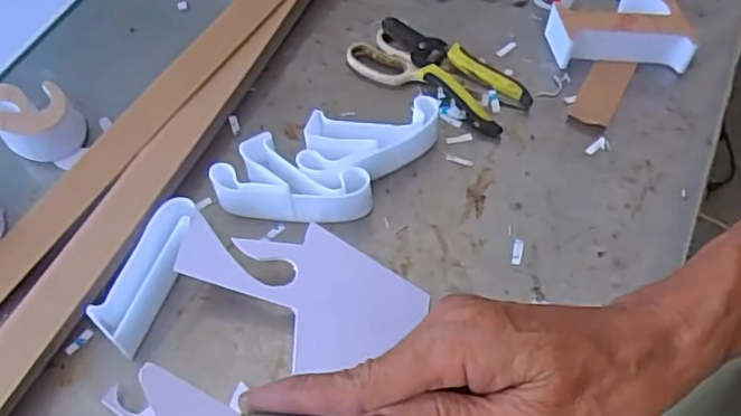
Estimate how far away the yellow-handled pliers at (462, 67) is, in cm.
66.7
